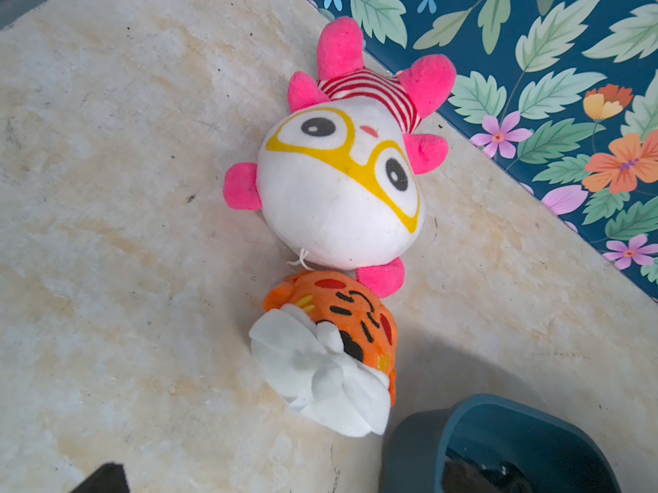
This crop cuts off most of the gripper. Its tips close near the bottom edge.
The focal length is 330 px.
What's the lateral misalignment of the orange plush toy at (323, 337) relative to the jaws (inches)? Looks like 0.7 inches right.
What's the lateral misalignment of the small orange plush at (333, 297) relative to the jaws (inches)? Looks like 1.0 inches right.
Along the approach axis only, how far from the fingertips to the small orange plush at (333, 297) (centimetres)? The small orange plush at (333, 297) is 11.8 centimetres ahead.
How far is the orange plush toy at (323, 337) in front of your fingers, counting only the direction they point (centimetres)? Close to 8.8 centimetres.
